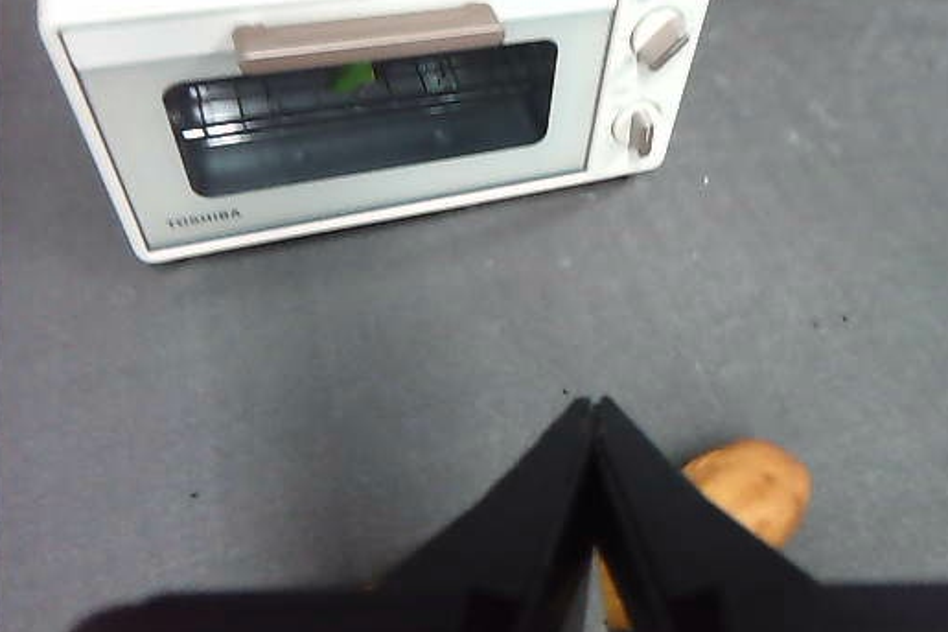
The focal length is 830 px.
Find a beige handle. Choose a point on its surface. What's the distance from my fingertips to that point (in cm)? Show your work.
Where the fingertips would meet: at (598, 458), depth ≈ 12.3 cm
Beige handle: at (306, 45), depth ≈ 41.5 cm
Ahead = object depth - fingertip depth = 41.5 - 12.3 = 29.2 cm
Right of the fingertips ≈ -14.2 cm
Down from the fingertips ≈ -13.5 cm
Distance = √(ahead² + right² + down²) = √(29.2² + (-14.2)² + (-13.5)²) = 35.2 cm
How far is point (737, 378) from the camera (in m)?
0.560
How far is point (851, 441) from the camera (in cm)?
54.2
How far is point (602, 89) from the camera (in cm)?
55.1
